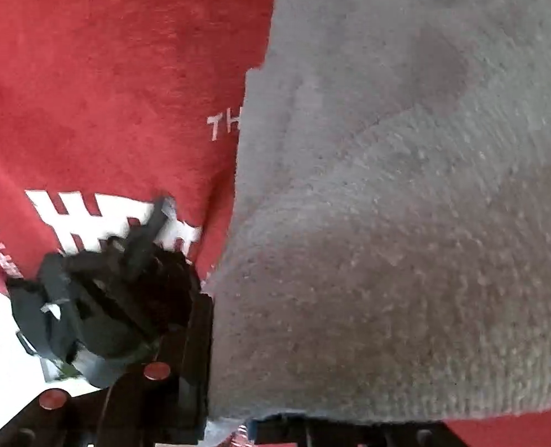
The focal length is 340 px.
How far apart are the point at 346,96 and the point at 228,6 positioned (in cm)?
16.4

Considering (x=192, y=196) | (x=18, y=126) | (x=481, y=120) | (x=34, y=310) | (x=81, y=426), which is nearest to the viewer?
(x=81, y=426)

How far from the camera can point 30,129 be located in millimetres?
302

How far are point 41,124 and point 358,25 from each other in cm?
34.2

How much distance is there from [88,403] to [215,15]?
0.925 ft

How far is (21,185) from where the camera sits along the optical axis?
376 millimetres

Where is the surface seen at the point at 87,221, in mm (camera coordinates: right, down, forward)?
(-293, -2, 471)

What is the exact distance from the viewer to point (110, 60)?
244 mm

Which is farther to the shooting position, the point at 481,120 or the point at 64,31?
the point at 64,31

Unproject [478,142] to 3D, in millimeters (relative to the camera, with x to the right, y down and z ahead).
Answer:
(67, -25, 93)

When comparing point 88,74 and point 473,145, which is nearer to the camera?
point 473,145

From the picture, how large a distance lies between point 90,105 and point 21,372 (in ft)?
9.77

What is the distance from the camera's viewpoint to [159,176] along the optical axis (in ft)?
1.31

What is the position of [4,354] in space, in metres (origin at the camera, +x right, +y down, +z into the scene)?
(-2.259, 1.179, 2.030)

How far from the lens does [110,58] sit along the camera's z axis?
242mm

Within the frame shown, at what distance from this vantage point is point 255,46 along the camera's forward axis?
0.929 feet

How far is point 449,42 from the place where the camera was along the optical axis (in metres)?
0.11

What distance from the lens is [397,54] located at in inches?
5.02

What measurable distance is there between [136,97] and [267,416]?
300 millimetres

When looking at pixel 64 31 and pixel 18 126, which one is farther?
pixel 18 126

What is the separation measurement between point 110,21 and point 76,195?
0.28 m

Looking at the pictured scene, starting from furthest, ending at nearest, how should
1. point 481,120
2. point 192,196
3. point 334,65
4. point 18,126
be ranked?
point 192,196 → point 18,126 → point 334,65 → point 481,120

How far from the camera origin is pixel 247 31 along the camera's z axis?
267mm
